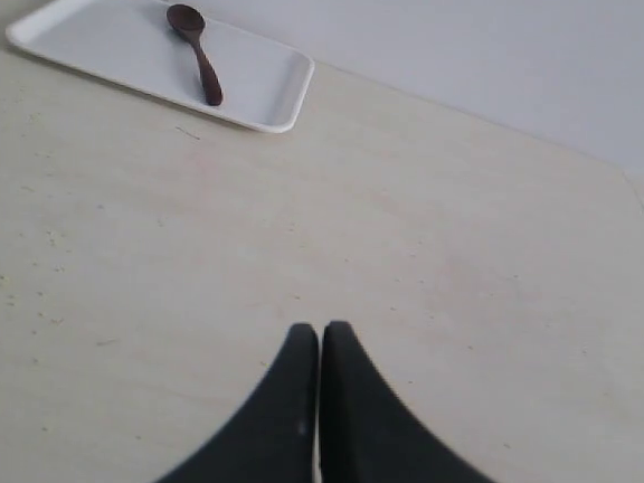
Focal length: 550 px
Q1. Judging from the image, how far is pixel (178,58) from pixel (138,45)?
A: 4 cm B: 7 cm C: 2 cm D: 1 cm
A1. A

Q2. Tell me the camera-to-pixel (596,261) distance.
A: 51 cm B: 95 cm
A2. A

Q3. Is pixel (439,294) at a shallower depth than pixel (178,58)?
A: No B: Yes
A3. B

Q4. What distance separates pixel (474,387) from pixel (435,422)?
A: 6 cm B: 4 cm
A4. B

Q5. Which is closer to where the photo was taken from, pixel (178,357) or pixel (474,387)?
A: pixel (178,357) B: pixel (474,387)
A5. A

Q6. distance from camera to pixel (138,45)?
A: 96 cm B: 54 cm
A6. B

